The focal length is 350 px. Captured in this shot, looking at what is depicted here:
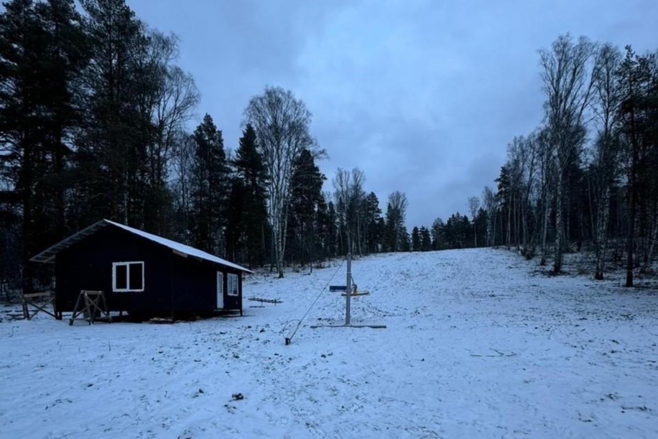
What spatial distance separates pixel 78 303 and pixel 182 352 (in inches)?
307

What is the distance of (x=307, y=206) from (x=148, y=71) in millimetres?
27536

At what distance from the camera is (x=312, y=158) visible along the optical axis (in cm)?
3309

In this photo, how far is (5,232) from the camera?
26.9 meters

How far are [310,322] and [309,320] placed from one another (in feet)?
1.61

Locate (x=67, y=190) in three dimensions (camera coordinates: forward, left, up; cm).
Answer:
(2238, 1669, 184)

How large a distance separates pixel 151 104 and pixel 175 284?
1329cm

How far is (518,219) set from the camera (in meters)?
45.5

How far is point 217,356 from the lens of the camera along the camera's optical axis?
29.5ft

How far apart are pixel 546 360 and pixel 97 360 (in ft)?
35.3

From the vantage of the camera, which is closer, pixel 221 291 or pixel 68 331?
pixel 68 331

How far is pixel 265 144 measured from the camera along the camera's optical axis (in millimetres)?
31438

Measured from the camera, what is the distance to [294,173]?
33.1 metres

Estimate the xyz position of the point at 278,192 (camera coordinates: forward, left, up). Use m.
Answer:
(31.61, 4.53, 2.40)

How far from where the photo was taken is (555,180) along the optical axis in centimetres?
2642

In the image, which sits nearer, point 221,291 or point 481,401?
point 481,401

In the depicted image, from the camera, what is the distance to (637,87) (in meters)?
18.7

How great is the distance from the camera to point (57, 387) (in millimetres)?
6375

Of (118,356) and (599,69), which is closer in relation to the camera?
(118,356)

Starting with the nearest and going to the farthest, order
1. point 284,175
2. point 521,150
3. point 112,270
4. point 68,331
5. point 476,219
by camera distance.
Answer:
point 68,331 → point 112,270 → point 284,175 → point 521,150 → point 476,219

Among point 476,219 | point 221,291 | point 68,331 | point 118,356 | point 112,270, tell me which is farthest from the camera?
point 476,219

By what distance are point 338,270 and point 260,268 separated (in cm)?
1172

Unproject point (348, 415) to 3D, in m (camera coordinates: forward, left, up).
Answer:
(5.65, -0.31, -3.15)
